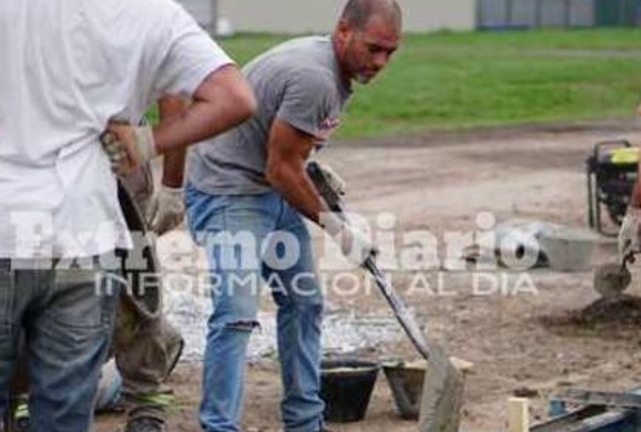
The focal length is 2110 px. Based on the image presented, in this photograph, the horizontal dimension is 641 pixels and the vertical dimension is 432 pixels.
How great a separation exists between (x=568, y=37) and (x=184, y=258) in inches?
2185

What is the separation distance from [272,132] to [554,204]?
1074 centimetres

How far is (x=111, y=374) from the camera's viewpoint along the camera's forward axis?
30.0 ft

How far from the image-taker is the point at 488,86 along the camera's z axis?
115 ft

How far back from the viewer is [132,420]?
8714 mm

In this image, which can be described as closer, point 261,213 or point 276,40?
point 261,213

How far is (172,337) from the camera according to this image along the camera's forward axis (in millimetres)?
9020

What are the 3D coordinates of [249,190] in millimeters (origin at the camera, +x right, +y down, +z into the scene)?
(-274, -97, 8101)

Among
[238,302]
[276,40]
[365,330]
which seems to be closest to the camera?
[238,302]

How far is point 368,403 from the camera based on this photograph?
31.9 ft

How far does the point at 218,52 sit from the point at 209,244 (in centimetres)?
248

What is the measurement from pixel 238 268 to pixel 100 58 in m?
2.46

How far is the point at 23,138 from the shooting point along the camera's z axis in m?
5.58

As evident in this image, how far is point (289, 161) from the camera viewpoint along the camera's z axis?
26.0 feet

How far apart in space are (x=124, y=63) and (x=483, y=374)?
5452 millimetres

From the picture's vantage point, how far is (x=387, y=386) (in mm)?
10355

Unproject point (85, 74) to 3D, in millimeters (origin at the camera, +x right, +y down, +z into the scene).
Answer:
(-630, -380, 5636)

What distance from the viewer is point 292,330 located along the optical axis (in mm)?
8461

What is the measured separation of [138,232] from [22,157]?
4.67 ft

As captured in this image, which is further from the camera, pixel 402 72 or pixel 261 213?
pixel 402 72

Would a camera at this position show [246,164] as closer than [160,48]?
No

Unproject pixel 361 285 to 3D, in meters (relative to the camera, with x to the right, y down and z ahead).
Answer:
(0.26, 0.45, 13.46)

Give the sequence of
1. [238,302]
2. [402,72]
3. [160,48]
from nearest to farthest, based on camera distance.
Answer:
1. [160,48]
2. [238,302]
3. [402,72]
